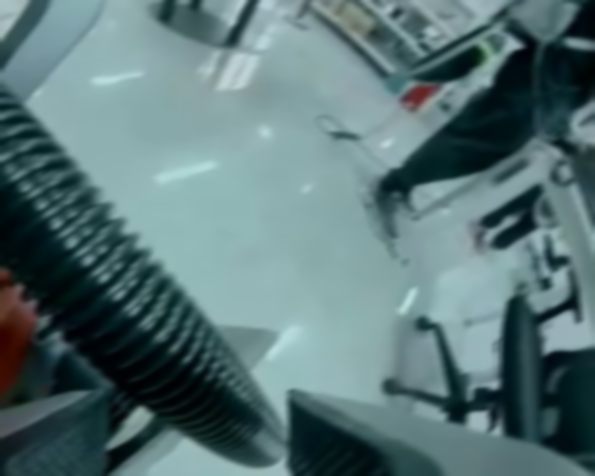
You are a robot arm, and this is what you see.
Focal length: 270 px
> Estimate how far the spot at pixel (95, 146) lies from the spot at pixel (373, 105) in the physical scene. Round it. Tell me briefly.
I'd say 224 centimeters.
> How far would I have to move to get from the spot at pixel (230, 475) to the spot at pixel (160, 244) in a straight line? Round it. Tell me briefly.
I get 55 centimeters.
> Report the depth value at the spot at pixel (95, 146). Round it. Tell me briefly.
Somewhere near 56 centimeters.
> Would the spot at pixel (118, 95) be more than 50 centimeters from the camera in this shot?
yes
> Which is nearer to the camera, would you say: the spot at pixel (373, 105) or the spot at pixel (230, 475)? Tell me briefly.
The spot at pixel (230, 475).
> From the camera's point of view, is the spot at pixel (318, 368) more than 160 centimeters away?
no
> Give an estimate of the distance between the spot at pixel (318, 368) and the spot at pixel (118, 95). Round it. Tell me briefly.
The distance is about 104 centimeters.
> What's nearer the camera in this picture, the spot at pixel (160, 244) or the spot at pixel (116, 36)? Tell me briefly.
the spot at pixel (160, 244)
